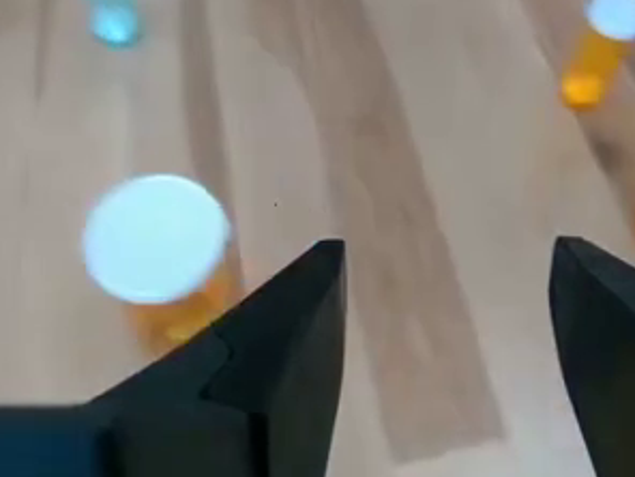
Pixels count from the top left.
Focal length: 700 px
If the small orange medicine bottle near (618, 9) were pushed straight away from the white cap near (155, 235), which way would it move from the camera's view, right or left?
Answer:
right
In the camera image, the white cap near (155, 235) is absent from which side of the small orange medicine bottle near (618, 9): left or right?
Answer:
right
